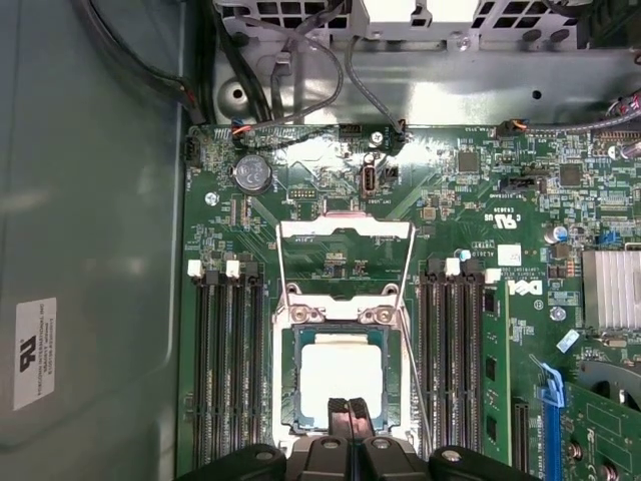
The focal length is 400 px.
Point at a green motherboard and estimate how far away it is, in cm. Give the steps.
Position in the image: (462, 229)
Edges: (181, 298), (585, 304)
Size in pixels = sqrt((585 - 181)^2 + (304 - 298)^2) = 404 px
True size: about 22.6 cm
Distance from the camera = focal length * true size / size in pixels = 400 * 22.6 / 404 = 22.4 cm
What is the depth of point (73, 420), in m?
0.134
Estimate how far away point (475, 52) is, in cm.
24.4
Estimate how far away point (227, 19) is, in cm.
23.1
